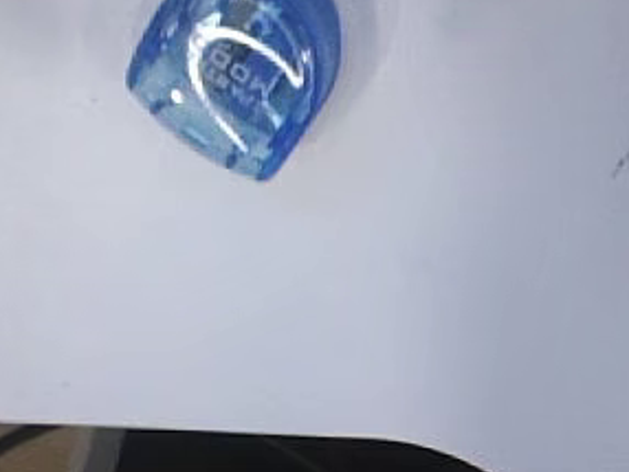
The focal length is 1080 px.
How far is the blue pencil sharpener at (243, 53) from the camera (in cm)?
20.2
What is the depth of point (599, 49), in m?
0.205
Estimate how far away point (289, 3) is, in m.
0.198
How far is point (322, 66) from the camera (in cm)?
20.6
